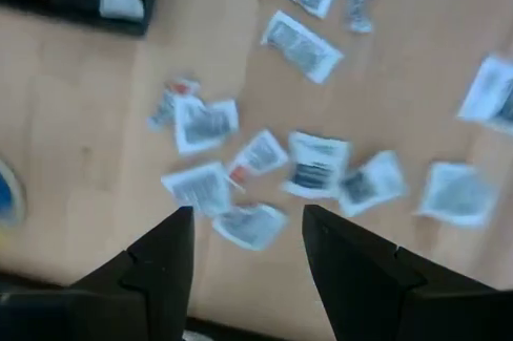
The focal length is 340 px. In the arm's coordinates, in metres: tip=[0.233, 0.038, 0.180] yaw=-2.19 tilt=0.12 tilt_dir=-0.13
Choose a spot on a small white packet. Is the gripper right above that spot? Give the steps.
Small white packet: pixel (505, 102)
Going straight down, the gripper lands at: (240, 126)
Gap right in the picture ~ 0.209 m
Gap up in the picture ~ 0.022 m
Picture right, in the arm's axes = (cos(yaw), sin(yaw)) = (cos(-2.19), sin(-2.19)) = (-0.580, -0.814)
Picture up, in the arm's axes = (-sin(yaw), cos(yaw)) = (0.814, -0.580)
Move = gap right * picture right + gap up * picture up = 0.209 * (-0.580, -0.814) + 0.022 * (0.814, -0.580) = (-0.103, -0.183) m
Target = tip + move = (0.233, 0.038) + (-0.103, -0.183) = (0.130, -0.145) m
Distance to move = sqrt((-0.103)**2 + (-0.183)**2) = 0.210 m
Lined up (within 0.02 m)? 0.210 >= 0.02, so no
